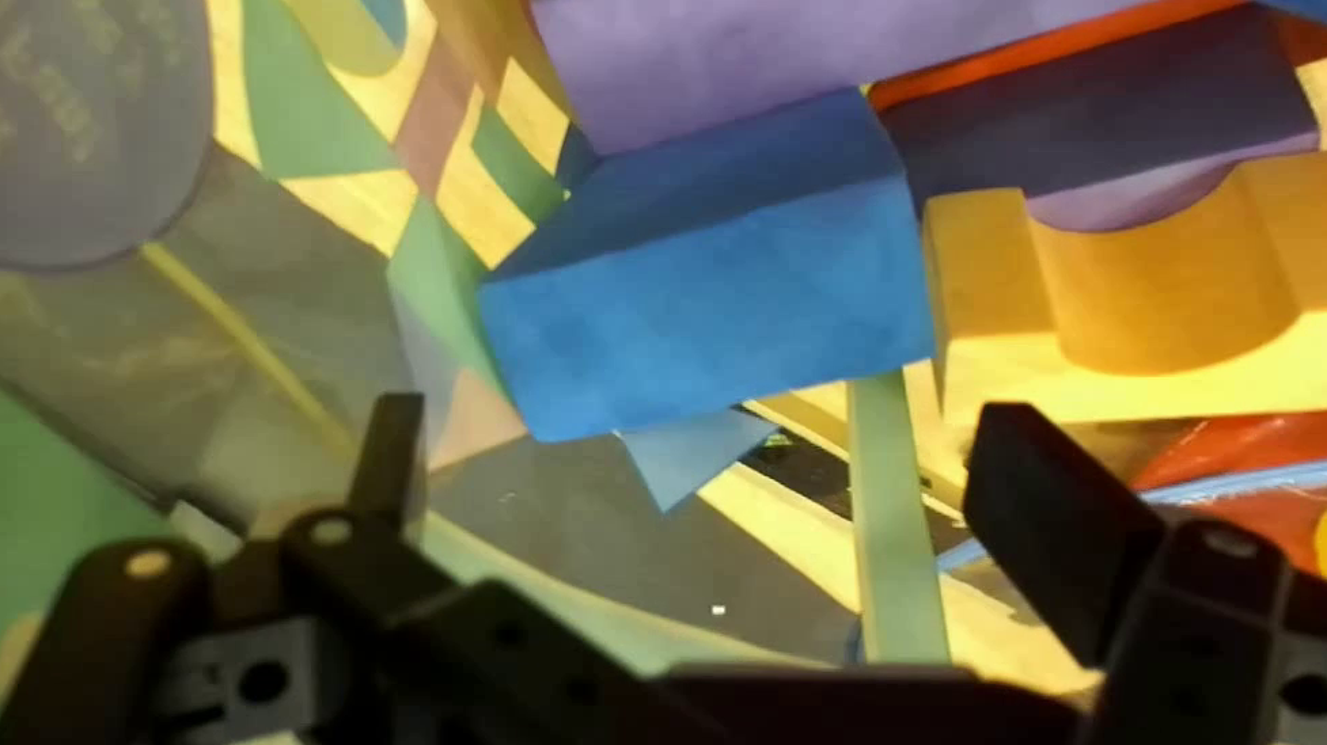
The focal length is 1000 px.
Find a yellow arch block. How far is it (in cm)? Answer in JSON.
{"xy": [1202, 314], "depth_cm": 19.0}
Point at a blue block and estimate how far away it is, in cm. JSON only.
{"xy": [708, 289], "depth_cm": 17.9}
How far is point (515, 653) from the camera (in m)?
0.087
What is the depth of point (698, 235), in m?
0.174
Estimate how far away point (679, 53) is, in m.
0.194
